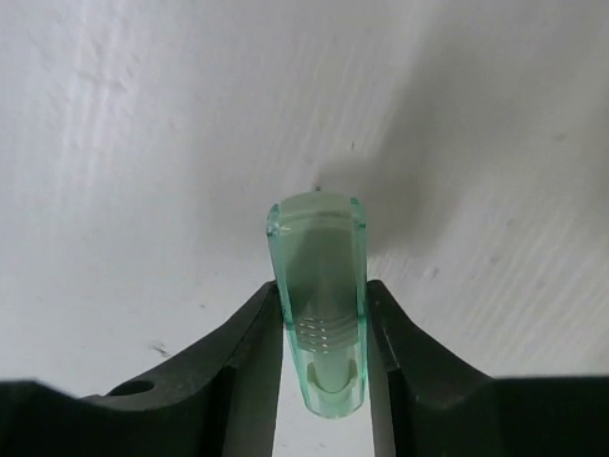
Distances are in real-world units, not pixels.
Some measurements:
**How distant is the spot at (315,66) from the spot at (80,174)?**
3.2 in.

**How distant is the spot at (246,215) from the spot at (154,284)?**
1.7 in.

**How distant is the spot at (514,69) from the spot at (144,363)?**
6.5 in.

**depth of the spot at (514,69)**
5.2 in.

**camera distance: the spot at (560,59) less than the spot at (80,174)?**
Yes.

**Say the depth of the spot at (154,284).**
6.9 in.

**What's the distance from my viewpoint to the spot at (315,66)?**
5.4 in.

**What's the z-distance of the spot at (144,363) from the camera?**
7.6 in.

